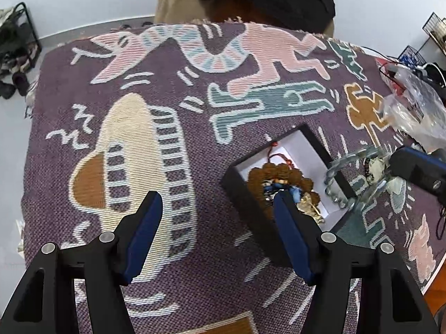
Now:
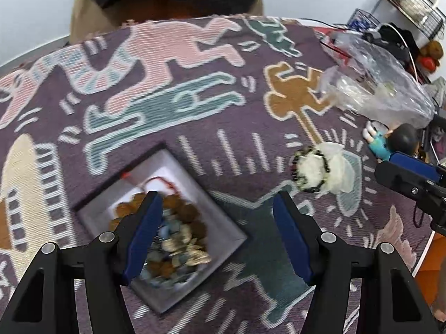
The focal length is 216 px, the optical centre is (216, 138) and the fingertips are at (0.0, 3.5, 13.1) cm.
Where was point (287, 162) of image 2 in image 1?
[361, 161]
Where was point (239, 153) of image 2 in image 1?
[332, 148]
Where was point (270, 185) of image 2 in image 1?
[351, 176]
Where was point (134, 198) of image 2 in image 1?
[264, 166]
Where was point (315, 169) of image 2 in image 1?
[379, 170]
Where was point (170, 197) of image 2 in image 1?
[294, 170]
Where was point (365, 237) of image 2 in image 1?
[407, 232]
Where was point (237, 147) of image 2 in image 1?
[331, 143]
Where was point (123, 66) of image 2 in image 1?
[237, 56]
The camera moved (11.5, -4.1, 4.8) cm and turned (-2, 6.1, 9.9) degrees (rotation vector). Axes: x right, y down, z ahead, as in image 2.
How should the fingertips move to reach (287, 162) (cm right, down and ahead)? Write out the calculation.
In image 1: (361, 161)
Lens distortion: too large to triangulate
Depth by eye: about 26.8 cm
Right of the camera: about 9.1 cm
Down from the camera: about 3.1 cm
Offset = (right, down, depth) - fingertips = (9.1, 3.1, 26.8) - (0.0, 3.5, 13.1) = (9.1, -0.4, 13.7) cm
Would closing now pinch that exact spot? no
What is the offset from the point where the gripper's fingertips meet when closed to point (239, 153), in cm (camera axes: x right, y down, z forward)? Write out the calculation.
In image 1: (332, 148)
Lens distortion: too large to triangulate
Depth by eye: about 26.1 cm
Right of the camera = (x - centre x) * depth / focal length = (239 - 216) * 26.1 / 216 = 2.8 cm
Down from the camera = (y - centre y) * depth / focal length = (153 - 138) * 26.1 / 216 = 1.8 cm
Offset = (right, down, depth) - fingertips = (2.8, 1.8, 26.1) - (0.0, 3.5, 13.1) = (2.8, -1.7, 13.0) cm
Would closing now pinch that exact spot? no
